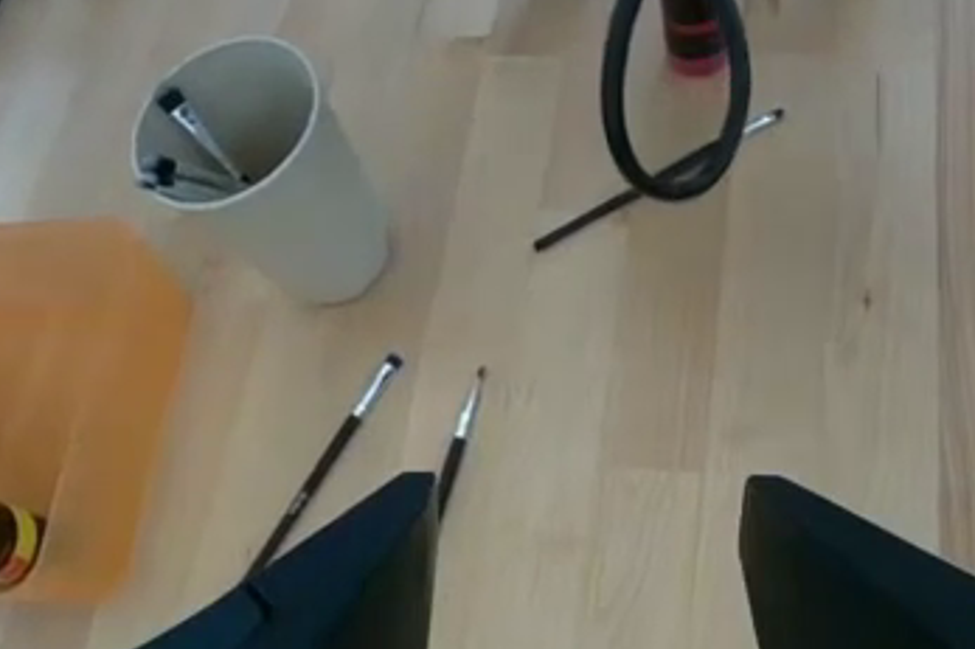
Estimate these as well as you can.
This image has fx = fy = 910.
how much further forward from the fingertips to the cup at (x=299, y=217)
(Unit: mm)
290 millimeters
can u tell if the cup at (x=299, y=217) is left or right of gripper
Left
